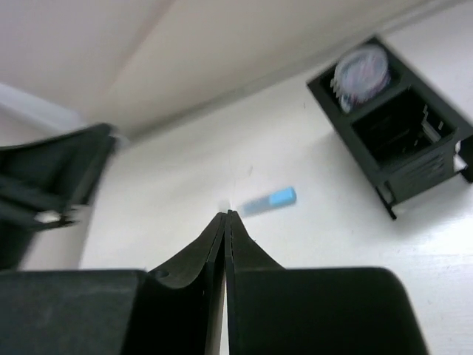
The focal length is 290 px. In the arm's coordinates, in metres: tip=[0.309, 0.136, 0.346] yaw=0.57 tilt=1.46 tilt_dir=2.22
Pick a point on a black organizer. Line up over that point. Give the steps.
Black organizer: pixel (403, 136)
Spot straight below the gripper: (379, 303)
Offset right in the picture: about 0.093 m
Offset up in the picture: about 0.198 m
Picture right, in the arm's axes = (cos(yaw), sin(yaw)) = (cos(0.57), sin(0.57)) = (0.842, 0.540)
Picture up, in the arm's axes = (-sin(yaw), cos(yaw)) = (-0.540, 0.842)
Move = offset right * picture right + offset up * picture up = 0.093 * (0.842, 0.540) + 0.198 * (-0.540, 0.842) = (-0.029, 0.217) m
Goal = tip + move = (0.309, 0.136) + (-0.029, 0.217) = (0.280, 0.353) m
Length of the move = sqrt((-0.029)^2 + 0.217^2) = 0.219 m
Lined up before moving (within 0.02 m)? 0.219 >= 0.02, so no
